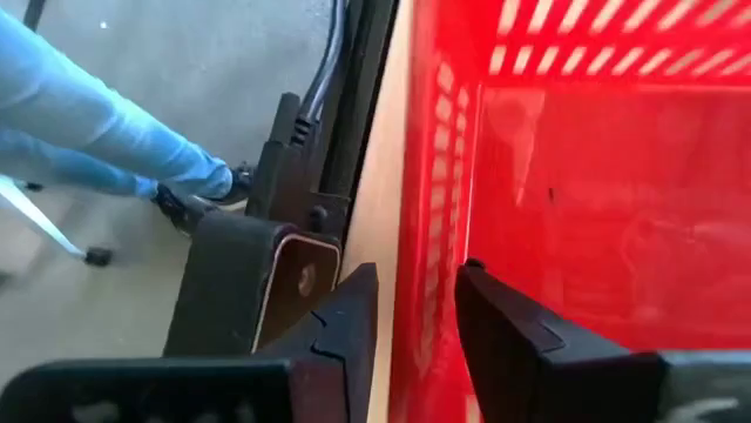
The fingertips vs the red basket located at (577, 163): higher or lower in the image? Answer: Lower.
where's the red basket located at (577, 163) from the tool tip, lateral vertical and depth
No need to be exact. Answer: Right by 63 millimetres / up by 23 millimetres / forward by 45 millimetres.
